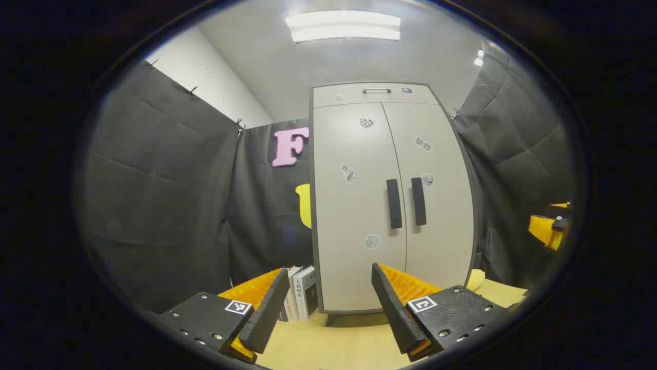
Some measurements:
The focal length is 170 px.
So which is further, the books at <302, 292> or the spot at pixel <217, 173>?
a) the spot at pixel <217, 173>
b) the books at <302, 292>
a
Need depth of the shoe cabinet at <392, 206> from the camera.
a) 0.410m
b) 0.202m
a
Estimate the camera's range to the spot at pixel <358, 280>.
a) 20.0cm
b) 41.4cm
b
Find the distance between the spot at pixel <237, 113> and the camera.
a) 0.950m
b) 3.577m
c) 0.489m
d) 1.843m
d
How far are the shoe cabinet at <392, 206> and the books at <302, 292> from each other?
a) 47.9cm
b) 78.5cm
a
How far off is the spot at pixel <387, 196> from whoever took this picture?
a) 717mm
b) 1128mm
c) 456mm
c
